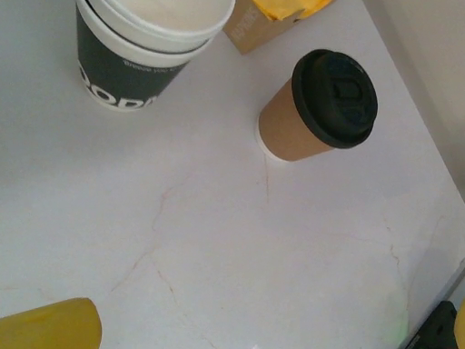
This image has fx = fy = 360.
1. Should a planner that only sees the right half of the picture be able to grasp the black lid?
yes
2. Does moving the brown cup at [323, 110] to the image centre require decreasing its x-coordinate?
yes
